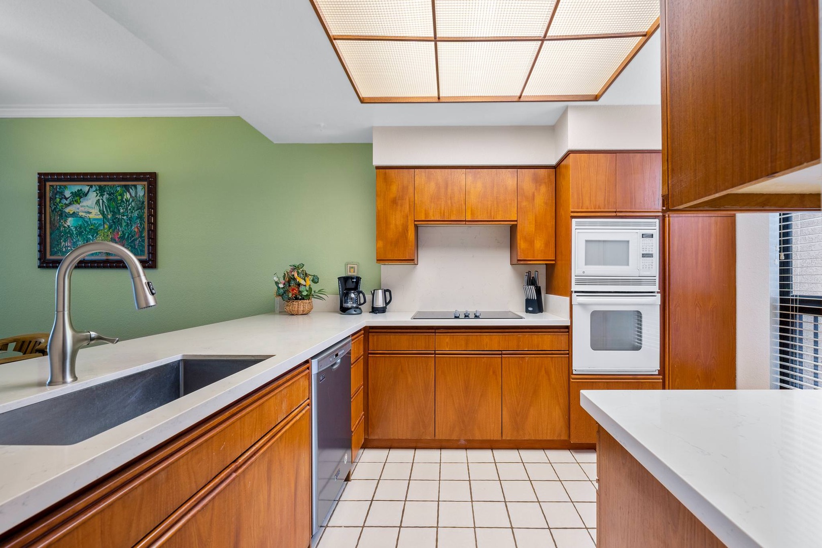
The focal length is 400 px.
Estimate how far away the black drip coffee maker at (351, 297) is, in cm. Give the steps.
Opposite edges: (351, 275), (351, 314)
Real size ≈ 31.3 cm
Size in the image = 314 - 275 = 39 px
Depth = focal length · real size / size in the image = 400 · 31.3 / 39 = 321.0 cm
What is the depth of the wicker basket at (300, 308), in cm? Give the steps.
Opposite edges: (284, 308), (313, 306)
Real size ≈ 22.6 cm
Size in the image = √((313 - 284)² + (308 - 306)²) = 29 px
Depth = focal length · real size / size in the image = 400 · 22.6 / 29 = 311.7 cm
